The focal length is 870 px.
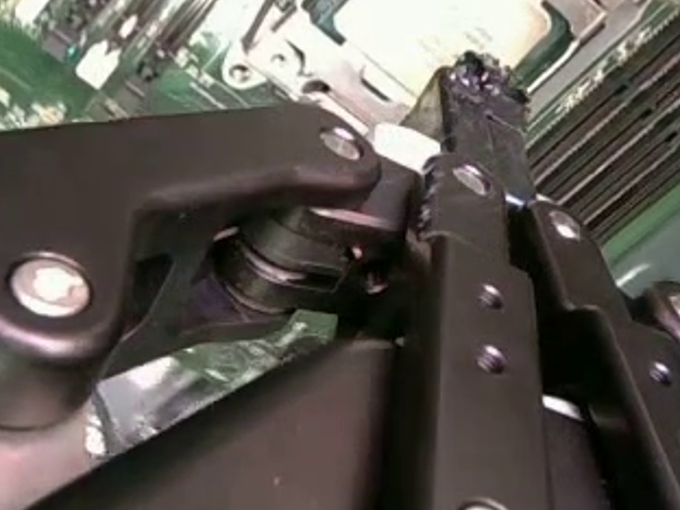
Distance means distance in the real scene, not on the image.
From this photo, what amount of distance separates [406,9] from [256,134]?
111 millimetres

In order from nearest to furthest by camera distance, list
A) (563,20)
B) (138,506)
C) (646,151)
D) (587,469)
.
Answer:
1. (138,506)
2. (587,469)
3. (563,20)
4. (646,151)

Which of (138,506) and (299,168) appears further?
(299,168)

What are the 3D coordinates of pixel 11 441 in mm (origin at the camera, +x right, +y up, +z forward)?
(-25, -14, 71)

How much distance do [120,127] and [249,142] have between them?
0.052 feet

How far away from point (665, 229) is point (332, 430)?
0.19 m

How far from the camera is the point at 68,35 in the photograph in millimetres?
207

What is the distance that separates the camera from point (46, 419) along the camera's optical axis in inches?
2.85

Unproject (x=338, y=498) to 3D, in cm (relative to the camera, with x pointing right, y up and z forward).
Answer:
(0.0, -1.9, 7.2)

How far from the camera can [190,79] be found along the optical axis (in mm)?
228

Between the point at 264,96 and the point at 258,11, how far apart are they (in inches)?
0.98

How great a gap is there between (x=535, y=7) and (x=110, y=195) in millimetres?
146

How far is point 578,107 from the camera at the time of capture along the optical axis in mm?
223

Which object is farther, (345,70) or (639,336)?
(345,70)

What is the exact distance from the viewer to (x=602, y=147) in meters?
0.23

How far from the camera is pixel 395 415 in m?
0.08

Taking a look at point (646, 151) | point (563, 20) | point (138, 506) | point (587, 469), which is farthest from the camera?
point (646, 151)

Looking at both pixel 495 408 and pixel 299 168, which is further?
pixel 299 168

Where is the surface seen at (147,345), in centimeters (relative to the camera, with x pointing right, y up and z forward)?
(-2.2, -1.0, 10.1)

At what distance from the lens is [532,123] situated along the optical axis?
22.7 centimetres

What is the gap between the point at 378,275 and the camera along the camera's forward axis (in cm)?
11.7

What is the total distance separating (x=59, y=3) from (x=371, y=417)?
0.528ft

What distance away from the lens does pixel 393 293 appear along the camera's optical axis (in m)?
0.11
